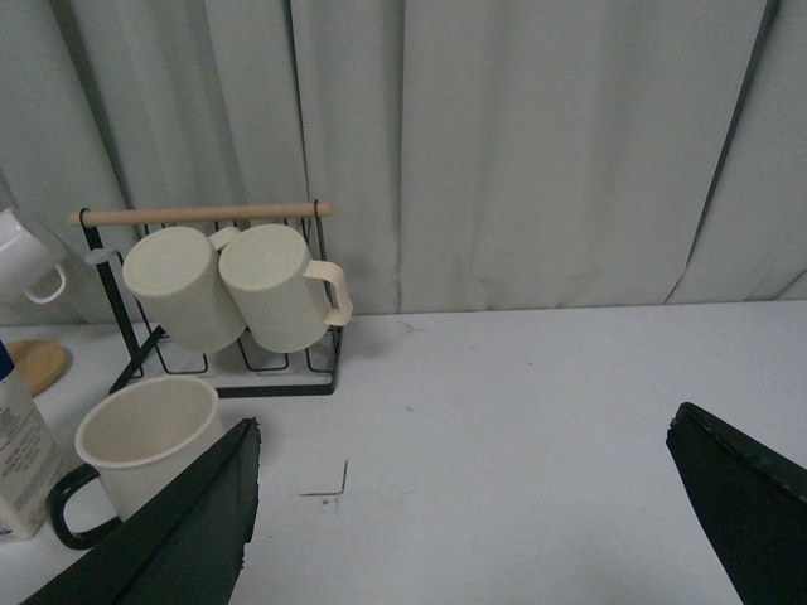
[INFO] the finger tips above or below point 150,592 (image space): above
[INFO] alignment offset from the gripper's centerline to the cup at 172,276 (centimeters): 20.0 to the left and 11.4 down
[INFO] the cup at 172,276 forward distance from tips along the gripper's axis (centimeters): 29.3
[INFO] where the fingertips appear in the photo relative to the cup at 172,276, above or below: below
